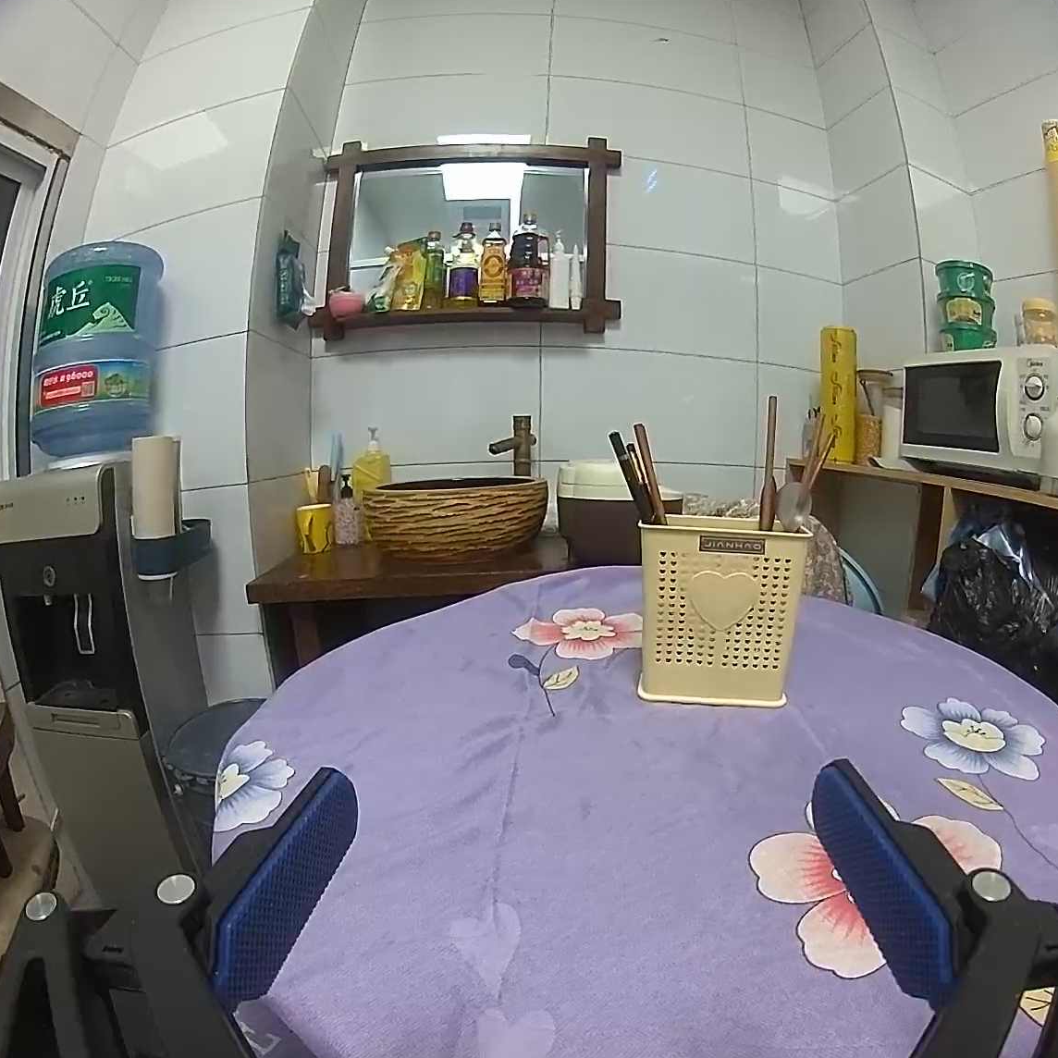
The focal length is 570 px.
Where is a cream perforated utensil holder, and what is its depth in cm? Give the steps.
Pixel: (723, 584)
Edge pixels: (644, 606), (795, 614)
Apparent size = √((795 - 644)² + (614 - 606)²) = 151 px
True size ≈ 12.8 cm
Distance from the camera = focal length · true size / apparent size = 570 · 12.8 / 151 = 48.3 cm
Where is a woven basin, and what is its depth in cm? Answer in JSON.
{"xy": [431, 518], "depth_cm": 97.9}
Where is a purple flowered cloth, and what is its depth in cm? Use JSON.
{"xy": [584, 952], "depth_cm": 23.0}
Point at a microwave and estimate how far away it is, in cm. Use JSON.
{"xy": [976, 410], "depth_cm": 88.0}
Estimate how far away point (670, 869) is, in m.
0.287
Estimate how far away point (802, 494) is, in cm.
47.8
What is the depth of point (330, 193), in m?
1.085
